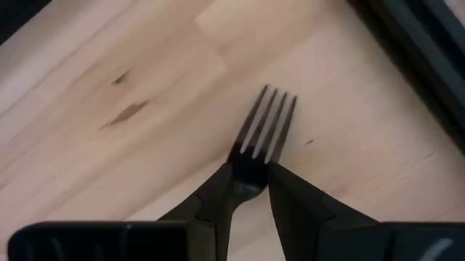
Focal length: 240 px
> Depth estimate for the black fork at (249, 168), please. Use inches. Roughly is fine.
The camera is 5 in from the black fork at (249, 168).
